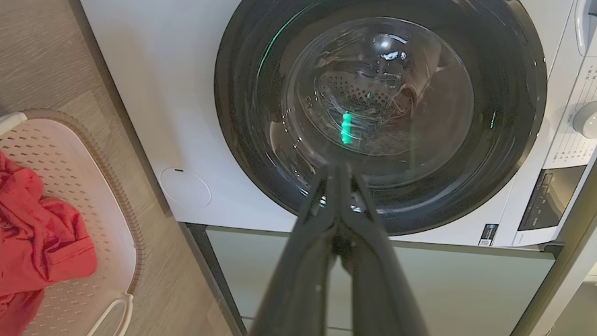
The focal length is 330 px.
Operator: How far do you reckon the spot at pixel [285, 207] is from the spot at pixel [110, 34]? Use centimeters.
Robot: 39.6
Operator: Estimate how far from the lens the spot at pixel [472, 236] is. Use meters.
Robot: 0.613
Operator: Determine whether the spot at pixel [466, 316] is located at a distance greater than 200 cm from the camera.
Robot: no
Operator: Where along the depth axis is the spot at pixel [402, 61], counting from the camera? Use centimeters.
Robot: 44.3
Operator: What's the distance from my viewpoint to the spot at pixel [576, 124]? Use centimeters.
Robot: 41.3
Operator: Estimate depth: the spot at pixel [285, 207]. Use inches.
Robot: 24.2
